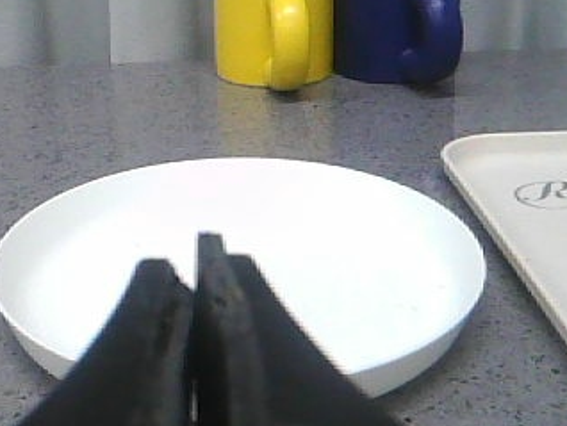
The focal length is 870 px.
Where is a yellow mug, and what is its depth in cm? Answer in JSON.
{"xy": [270, 2], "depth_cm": 58.4}
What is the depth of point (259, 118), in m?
0.554
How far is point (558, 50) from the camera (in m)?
0.685
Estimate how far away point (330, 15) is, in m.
0.625
